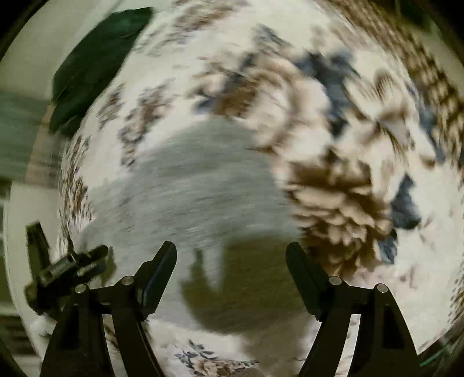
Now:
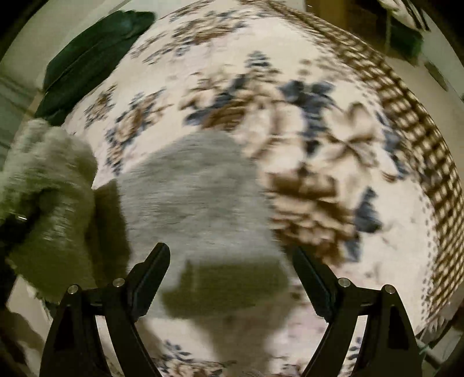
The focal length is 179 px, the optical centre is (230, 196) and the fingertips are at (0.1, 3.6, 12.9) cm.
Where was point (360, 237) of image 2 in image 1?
[397, 234]
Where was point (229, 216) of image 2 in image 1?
[245, 213]
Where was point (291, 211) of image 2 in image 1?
[318, 206]
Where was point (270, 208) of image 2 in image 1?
[294, 202]
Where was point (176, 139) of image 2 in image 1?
[187, 131]
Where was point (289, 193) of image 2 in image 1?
[316, 184]
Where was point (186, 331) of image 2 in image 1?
[207, 331]
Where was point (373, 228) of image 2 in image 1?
[412, 223]
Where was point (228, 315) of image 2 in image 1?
[248, 317]
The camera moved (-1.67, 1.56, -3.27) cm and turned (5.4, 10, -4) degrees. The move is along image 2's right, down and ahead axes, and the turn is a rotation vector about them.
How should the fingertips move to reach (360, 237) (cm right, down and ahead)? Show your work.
In image 1: (397, 234)
Lens distortion: too large to triangulate
Depth by eye: about 19.8 cm
Right of the camera: about 18.2 cm
Down from the camera: about 5.6 cm
From the fingertips = (right, down, depth) - fingertips = (18.2, 5.6, 19.8) - (0.1, 3.6, 12.9) = (18.1, 2.0, 6.9) cm
Is that point where the fingertips would close? no
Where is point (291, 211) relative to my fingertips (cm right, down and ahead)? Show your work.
In image 1: (318, 206)
Lens distortion: small
Without the rotation = (318, 206) rotated by (-5.4, -10, 4) degrees = (281, 227)
Shift in y = 227 - 211 = 16 px
Pixels from centre = 227 - 196 = 31 px
Depth = (focal length * move down - pixels from centre * move ahead) / shift = (179 * 1.56 - 31 * (-3.27)) / 16 = (279.24 - (-101.37)) / 16 = 380.61 / 16 = 23.8 cm
Right of the camera: about 8.4 cm
Down from the camera: about 2.0 cm
From the fingertips = (right, down, depth) - fingertips = (8.4, 2.0, 23.8) - (0.1, 3.6, 12.9) = (8.3, -1.6, 10.9) cm
Is that point where the fingertips would close? no
